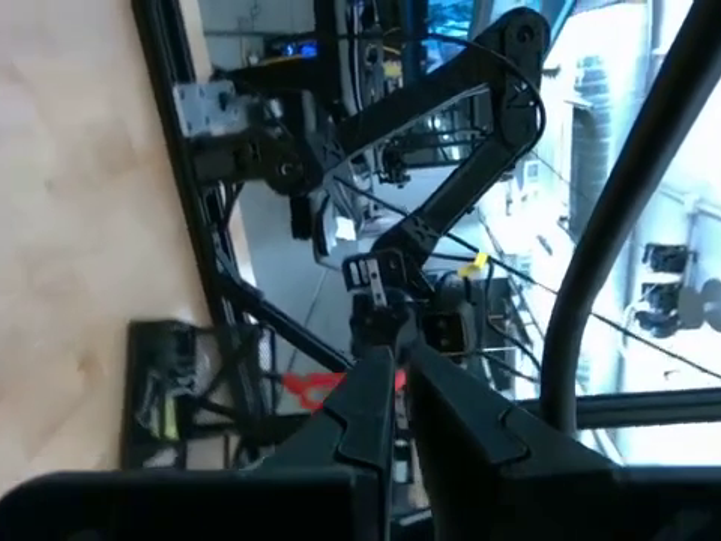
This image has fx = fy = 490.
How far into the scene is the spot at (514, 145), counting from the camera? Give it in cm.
50.5
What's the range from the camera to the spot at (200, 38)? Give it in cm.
60.2
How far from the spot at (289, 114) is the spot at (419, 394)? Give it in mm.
991
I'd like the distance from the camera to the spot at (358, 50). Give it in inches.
41.1
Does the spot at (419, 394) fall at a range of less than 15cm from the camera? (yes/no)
Yes.
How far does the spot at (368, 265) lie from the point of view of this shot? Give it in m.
0.462
